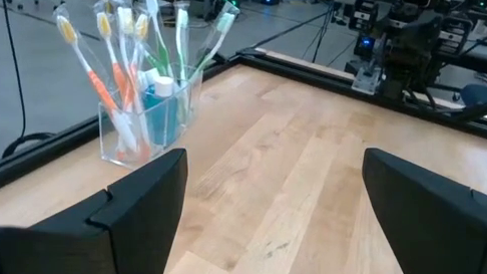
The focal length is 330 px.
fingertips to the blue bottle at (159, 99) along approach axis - 11.6 in
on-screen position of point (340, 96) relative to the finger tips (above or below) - above
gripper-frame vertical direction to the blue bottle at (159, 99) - down
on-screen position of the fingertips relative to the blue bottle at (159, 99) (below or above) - below
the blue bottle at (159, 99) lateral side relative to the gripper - left
